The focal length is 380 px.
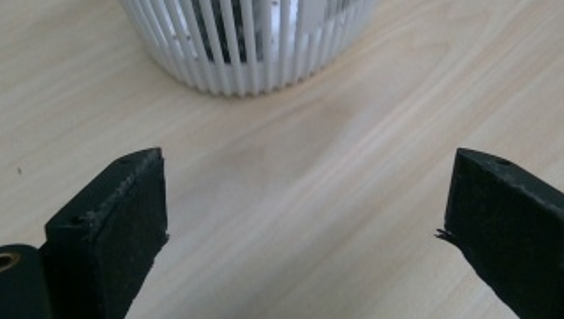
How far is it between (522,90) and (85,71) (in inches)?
10.08

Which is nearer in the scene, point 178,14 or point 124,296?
point 124,296

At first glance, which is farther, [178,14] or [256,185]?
[256,185]

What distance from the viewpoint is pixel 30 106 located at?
8.43 inches

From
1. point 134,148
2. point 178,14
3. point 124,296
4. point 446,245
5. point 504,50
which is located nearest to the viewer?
point 124,296

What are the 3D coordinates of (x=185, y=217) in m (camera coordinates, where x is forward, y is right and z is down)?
(0.184, -0.046, 0.028)

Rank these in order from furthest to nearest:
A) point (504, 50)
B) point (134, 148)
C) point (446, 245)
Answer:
point (504, 50) → point (134, 148) → point (446, 245)

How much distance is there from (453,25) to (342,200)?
14.2cm

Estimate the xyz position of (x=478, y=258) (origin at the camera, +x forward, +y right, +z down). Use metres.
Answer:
(0.089, 0.045, 0.023)

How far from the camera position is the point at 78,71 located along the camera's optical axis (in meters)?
0.226

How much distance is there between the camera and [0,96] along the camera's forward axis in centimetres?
21.8

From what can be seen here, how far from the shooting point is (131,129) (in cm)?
20.7

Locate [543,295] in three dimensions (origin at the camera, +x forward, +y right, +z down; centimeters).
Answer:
(7.2, 4.8, 2.5)

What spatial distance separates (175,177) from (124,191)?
4.70 inches

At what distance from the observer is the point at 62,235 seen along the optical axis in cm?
6.4

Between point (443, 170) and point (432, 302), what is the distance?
0.213ft

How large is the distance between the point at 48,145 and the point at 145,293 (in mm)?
99

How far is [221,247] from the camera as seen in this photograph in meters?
0.178

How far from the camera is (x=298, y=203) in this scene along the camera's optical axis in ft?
0.616

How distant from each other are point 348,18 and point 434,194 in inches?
3.84

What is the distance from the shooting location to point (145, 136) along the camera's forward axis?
205 millimetres

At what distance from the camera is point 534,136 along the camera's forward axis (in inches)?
8.06

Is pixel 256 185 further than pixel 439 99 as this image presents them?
No
